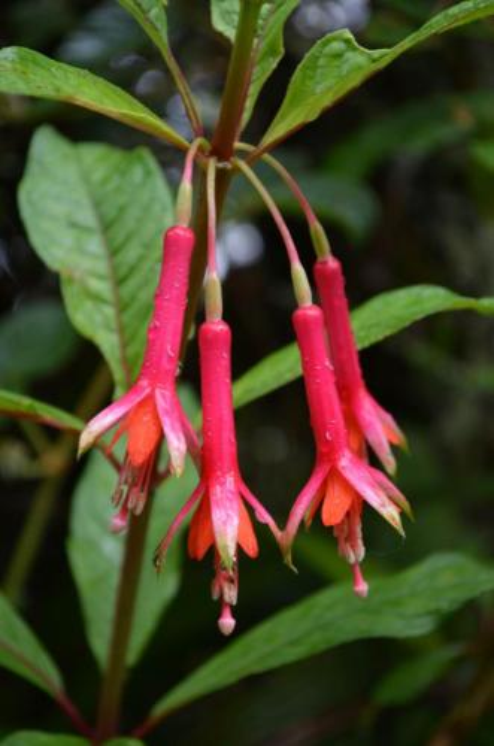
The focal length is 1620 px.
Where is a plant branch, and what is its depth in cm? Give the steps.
Position in the image: (121, 625)
Endpoints: (103, 739), (151, 494)
Span in pixels = sqrt((151 - 103)^2 + (739 - 494)^2) = 250 px
Physical span ≈ 5.3 cm
Distance from the camera = focal length * physical span / span in pixels = 1620 * 5.3 / 250 = 34.3 cm
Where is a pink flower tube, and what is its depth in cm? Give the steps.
Position in the image: (218, 479)
Endpoints: (215, 321), (224, 631)
Span in pixels = sqrt((224 - 215)^2 + (631 - 321)^2) = 310 px
Physical span ≈ 5.8 cm
Distance from the camera = focal length * physical span / span in pixels = 1620 * 5.8 / 310 = 30.3 cm
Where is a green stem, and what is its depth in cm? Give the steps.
Position in the image: (193, 293)
Endpoints: (103, 734), (252, 0)
Span in pixels = sqrt((252 - 103)^2 + (734 - 0)^2) = 749 px
Physical span ≈ 14.8 cm
Distance from the camera = focal length * physical span / span in pixels = 1620 * 14.8 / 749 = 32.0 cm
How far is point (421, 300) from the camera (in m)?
0.34
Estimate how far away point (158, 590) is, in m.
0.39
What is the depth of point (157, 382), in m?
0.30
